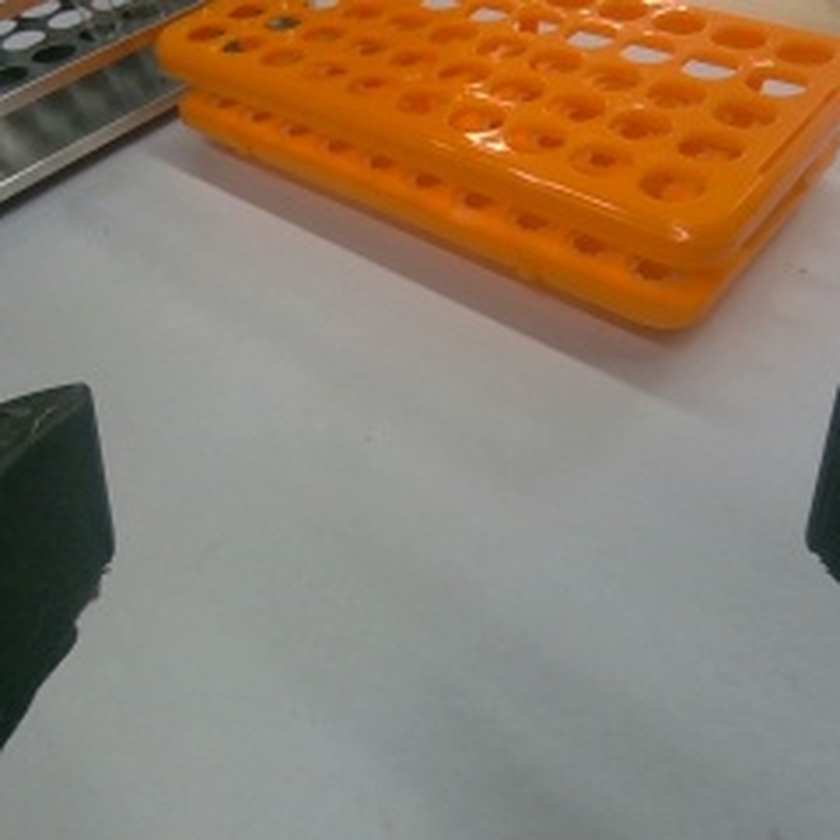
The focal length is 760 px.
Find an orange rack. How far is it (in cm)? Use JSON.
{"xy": [600, 141], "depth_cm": 22.4}
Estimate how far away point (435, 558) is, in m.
0.195
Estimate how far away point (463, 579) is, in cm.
19.1
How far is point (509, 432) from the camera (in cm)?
22.1
